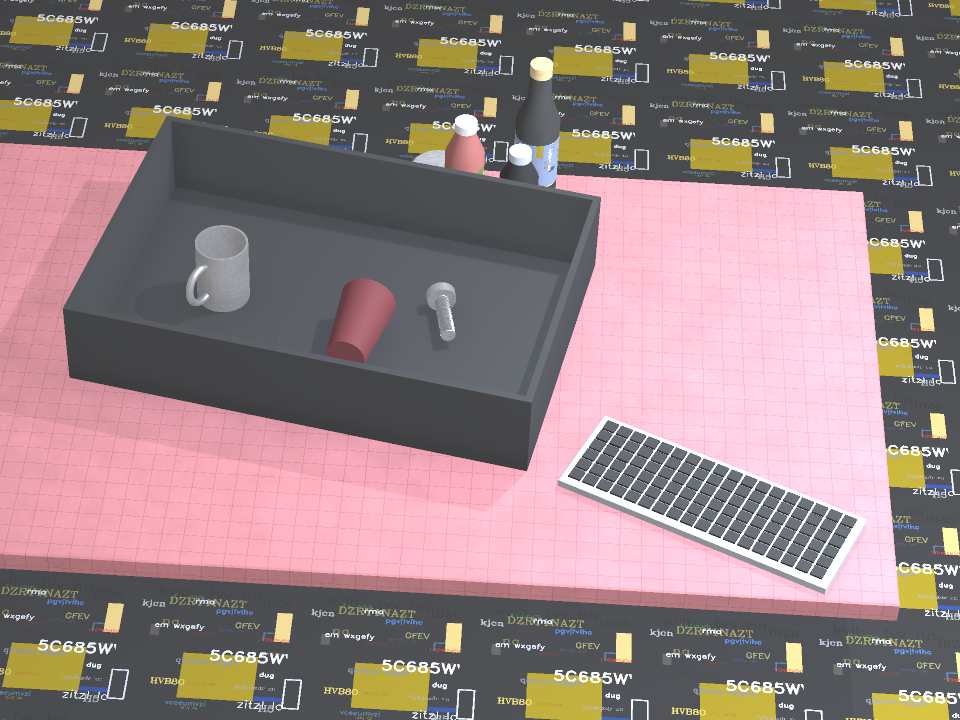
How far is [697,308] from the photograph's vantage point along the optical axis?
3.556m

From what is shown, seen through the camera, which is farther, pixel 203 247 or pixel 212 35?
pixel 212 35

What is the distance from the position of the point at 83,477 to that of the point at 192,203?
1.728 ft

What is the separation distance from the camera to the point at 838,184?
4962 mm

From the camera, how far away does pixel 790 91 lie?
5.159 metres

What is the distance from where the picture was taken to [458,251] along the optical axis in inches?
142.40

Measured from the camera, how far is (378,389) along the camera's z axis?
3.296 m

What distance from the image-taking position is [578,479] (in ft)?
10.825

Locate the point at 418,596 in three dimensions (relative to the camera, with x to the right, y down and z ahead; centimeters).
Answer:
(-9.6, 37.0, 419.8)

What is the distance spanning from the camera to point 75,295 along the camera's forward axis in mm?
3355

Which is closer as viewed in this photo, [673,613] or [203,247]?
[203,247]

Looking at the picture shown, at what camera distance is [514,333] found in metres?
3.504

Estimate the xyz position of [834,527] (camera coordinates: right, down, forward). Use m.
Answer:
(0.430, 0.203, 3.257)

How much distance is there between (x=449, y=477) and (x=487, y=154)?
175.4cm

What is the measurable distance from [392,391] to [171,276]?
431 millimetres

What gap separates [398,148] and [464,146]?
1442 mm

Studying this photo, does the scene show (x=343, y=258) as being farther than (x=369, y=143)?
No
